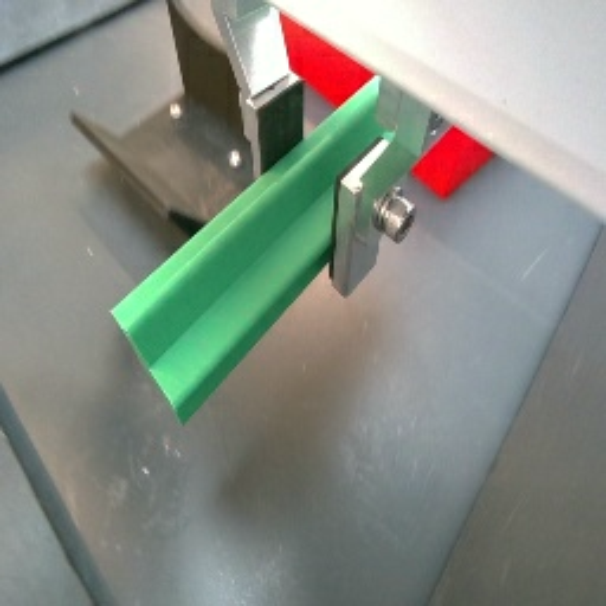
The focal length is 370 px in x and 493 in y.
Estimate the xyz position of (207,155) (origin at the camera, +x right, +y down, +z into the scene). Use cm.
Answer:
(-7.1, -8.9, 29.5)

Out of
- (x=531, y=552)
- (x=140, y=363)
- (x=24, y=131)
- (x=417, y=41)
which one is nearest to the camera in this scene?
(x=417, y=41)

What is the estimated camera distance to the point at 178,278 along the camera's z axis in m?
0.109

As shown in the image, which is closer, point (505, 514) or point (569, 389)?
point (505, 514)

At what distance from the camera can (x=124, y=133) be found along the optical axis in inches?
12.23

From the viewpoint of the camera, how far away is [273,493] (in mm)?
185

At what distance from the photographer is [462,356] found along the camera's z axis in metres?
0.218

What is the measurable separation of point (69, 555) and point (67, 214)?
0.613 ft

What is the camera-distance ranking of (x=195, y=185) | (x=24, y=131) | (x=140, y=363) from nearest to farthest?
(x=140, y=363), (x=195, y=185), (x=24, y=131)

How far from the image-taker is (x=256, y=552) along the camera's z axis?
17.3 cm

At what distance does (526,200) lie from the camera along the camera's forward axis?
27.7cm

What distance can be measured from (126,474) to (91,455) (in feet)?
0.073

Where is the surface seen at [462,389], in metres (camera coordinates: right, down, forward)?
(0.095, 0.037, 0.209)

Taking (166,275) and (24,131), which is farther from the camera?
(24,131)

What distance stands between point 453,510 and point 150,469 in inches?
6.05

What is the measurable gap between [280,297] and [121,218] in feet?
0.664

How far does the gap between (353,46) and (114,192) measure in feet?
0.870

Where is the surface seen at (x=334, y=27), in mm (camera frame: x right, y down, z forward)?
(8, -43, 76)

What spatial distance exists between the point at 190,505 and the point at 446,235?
21.0 centimetres

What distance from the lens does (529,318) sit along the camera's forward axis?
23.0cm

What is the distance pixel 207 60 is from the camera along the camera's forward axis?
29.0cm

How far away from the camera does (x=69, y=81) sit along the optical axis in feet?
1.184

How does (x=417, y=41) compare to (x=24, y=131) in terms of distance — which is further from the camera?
(x=24, y=131)
